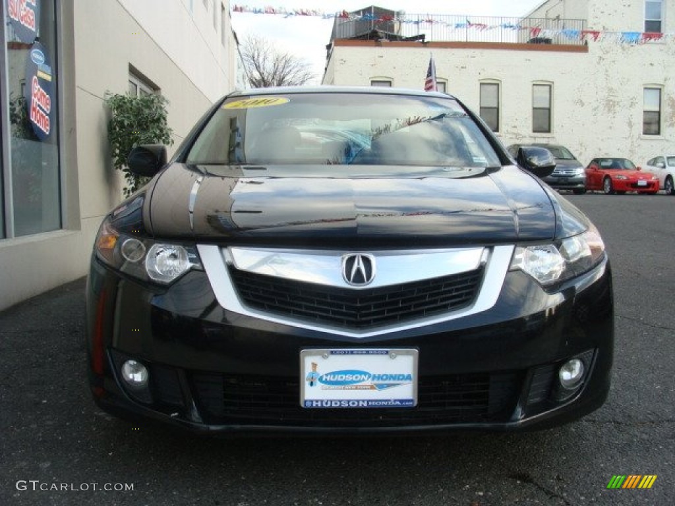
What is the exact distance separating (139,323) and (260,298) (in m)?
0.41

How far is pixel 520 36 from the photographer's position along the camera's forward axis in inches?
1072

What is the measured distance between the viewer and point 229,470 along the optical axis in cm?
243

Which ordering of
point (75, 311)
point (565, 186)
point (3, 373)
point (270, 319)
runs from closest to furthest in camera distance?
point (270, 319) < point (3, 373) < point (75, 311) < point (565, 186)

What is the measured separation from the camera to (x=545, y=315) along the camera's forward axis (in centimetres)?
217

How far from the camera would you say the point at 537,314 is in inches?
85.0

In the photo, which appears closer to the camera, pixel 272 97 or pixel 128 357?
pixel 128 357

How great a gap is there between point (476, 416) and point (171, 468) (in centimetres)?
111

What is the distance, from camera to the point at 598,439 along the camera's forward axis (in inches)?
107

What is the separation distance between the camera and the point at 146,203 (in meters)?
2.50

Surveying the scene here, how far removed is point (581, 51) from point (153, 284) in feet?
88.3

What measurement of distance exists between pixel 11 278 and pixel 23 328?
0.71 metres

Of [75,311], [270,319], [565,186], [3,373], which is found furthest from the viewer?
[565,186]

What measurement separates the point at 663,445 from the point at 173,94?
10098mm

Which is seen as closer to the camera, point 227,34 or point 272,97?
point 272,97

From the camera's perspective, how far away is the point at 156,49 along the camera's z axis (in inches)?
385

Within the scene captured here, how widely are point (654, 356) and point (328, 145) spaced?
2.23 meters

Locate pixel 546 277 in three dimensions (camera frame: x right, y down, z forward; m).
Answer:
(0.69, 0.08, 2.23)

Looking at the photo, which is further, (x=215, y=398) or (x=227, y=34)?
(x=227, y=34)

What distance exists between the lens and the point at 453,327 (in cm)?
209

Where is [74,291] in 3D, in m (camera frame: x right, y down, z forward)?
(-2.17, 0.32, 5.57)

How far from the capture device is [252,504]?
2211mm

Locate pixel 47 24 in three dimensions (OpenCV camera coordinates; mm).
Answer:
(-2588, -2046, 6020)
